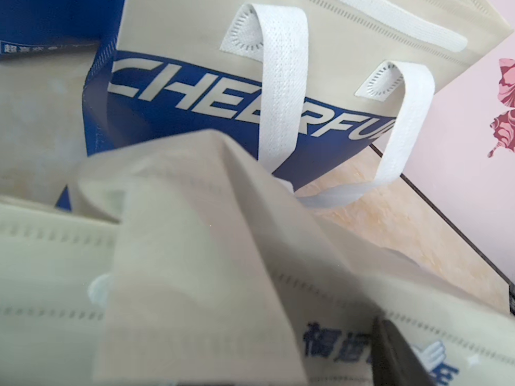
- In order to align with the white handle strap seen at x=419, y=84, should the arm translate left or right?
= right
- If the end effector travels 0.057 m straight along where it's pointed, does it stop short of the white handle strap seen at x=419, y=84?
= Yes.
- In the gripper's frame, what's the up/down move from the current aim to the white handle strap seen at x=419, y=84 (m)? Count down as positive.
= -0.028
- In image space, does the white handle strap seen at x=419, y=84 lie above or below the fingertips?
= Above.
